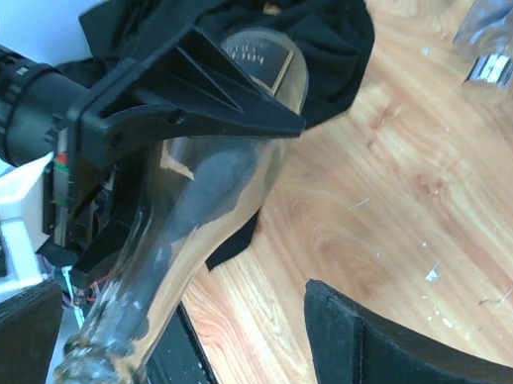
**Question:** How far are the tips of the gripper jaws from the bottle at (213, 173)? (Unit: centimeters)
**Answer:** about 8.6 cm

